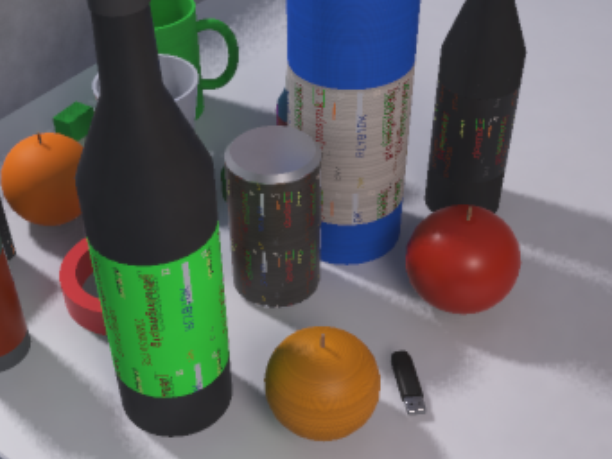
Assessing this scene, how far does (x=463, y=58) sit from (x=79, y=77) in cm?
44.0

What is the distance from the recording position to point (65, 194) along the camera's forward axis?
2.340ft

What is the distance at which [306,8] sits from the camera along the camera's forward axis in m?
0.592

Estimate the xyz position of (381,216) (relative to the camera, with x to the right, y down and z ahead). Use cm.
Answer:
(5.6, -1.0, 69.3)

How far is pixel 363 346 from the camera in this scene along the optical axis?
56.9 cm

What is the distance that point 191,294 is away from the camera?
0.513 m

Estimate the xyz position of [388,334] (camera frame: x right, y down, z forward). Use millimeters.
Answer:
(59, 75, 657)

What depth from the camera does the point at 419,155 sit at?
0.826 meters

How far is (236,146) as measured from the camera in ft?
2.051

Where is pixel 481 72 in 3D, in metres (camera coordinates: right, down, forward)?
(0.123, -0.110, 0.666)

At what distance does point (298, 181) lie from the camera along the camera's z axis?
0.605m

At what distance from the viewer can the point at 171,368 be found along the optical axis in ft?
1.780

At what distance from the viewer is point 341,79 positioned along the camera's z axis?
0.611 m
